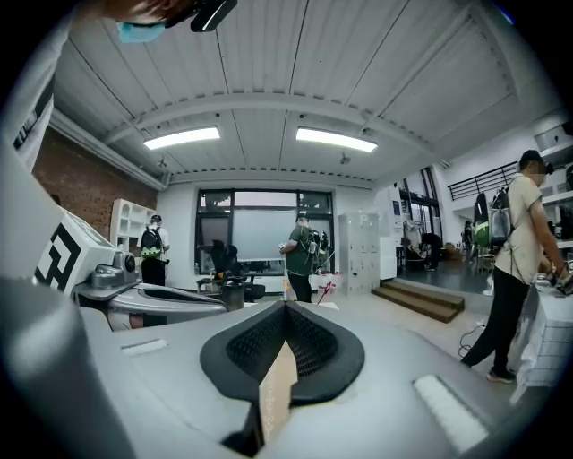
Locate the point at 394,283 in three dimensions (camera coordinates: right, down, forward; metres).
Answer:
(2.509, 1.188, 2.544)

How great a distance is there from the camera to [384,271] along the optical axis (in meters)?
2.772

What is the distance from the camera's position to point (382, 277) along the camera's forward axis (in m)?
2.757

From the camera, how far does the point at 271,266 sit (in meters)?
3.317

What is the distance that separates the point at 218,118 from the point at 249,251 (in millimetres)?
2762

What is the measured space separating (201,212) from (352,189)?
13.309ft

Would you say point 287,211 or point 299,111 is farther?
point 287,211

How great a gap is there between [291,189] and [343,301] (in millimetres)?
2945

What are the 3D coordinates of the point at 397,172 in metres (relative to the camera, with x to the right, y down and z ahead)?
(2.675, -1.451, 2.575)

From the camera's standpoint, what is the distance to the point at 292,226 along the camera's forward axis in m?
3.456

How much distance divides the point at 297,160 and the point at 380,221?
2851 mm

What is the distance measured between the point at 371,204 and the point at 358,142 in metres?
2.355

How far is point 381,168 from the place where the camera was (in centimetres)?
277.2

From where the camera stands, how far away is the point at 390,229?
3.416 meters

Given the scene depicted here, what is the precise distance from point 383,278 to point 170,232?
524.6cm

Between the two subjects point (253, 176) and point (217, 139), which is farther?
point (253, 176)

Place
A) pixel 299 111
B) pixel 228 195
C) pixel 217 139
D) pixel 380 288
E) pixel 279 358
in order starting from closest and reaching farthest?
pixel 279 358, pixel 299 111, pixel 217 139, pixel 380 288, pixel 228 195

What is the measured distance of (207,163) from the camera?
255.6 centimetres

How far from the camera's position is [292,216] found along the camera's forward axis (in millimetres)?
3482

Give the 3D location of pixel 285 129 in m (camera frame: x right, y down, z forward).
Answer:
(-0.019, -1.625, 1.833)

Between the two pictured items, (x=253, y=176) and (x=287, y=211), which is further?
(x=287, y=211)

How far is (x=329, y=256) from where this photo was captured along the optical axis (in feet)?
11.288

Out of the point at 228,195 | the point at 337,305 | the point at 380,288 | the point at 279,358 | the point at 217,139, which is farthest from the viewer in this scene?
the point at 228,195
